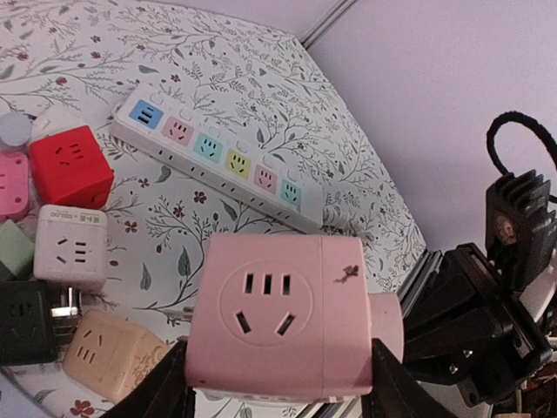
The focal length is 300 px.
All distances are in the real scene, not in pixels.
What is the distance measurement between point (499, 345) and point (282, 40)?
80.0 cm

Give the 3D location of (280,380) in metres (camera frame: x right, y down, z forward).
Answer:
(0.001, 0.052, 0.078)

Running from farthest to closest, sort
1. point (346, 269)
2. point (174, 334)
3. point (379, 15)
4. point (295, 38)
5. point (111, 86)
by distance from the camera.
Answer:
point (295, 38), point (379, 15), point (111, 86), point (174, 334), point (346, 269)

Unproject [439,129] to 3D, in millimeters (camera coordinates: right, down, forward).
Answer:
(417, -193, 663)

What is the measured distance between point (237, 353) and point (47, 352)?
15.5 cm

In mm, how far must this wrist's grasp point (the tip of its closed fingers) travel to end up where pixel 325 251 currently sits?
42

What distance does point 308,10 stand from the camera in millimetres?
711

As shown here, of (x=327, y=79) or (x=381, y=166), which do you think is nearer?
(x=381, y=166)

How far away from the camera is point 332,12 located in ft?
2.436

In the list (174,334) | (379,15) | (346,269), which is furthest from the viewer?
(379,15)

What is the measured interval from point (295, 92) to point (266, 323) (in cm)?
58.9

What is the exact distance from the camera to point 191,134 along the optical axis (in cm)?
33.3

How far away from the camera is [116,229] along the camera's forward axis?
0.260 metres

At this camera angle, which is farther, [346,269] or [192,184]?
[192,184]

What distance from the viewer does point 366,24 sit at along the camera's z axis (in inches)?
27.97

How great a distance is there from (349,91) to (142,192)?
697mm

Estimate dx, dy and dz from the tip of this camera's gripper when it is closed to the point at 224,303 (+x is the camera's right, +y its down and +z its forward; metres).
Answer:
(-0.017, -0.020, 0.002)

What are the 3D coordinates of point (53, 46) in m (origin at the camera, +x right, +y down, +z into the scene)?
(-0.300, -0.214, 0.283)

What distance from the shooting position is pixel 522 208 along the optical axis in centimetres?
9.2

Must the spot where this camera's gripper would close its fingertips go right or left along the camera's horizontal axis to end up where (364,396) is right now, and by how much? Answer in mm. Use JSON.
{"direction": "right", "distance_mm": 30}

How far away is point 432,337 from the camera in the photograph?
0.136 metres

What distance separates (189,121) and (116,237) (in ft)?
0.535

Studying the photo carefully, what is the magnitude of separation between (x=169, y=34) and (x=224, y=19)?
199mm

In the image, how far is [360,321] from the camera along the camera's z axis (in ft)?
0.289

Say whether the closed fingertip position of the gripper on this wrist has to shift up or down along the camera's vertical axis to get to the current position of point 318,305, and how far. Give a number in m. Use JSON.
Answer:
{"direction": "up", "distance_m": 0.020}

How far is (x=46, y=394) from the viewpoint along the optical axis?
0.153 meters

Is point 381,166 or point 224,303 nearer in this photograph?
point 224,303
